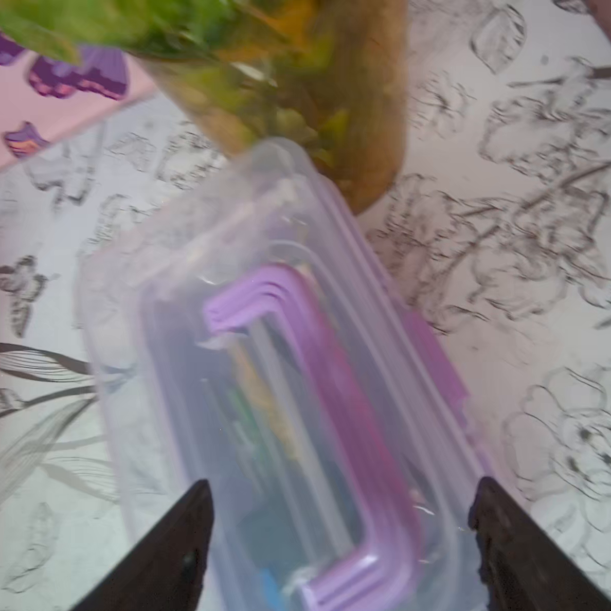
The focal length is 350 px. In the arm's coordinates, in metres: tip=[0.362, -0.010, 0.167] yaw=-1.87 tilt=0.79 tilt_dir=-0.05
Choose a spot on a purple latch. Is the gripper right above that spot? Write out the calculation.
Purple latch: at (369, 581)
Spot straight below the gripper: (399, 451)
Offset right in the picture ≈ 0.001 m
Offset up in the picture ≈ -0.028 m
Picture right, in the arm's axes = (cos(yaw), sin(yaw)) = (cos(-1.87), sin(-1.87)) = (-0.295, -0.956)
Picture up, in the arm's axes = (-sin(yaw), cos(yaw)) = (0.956, -0.295)
Move = offset right * picture right + offset up * picture up = 0.001 * (-0.295, -0.956) + (-0.028) * (0.956, -0.295) = (-0.027, 0.007) m
Target = tip + move = (0.362, -0.010) + (-0.027, 0.007) = (0.335, -0.003) m
Length of the move = sqrt((-0.027)^2 + 0.007^2) = 0.028 m
Lined up (within 0.02 m)? 0.028 >= 0.02, so no
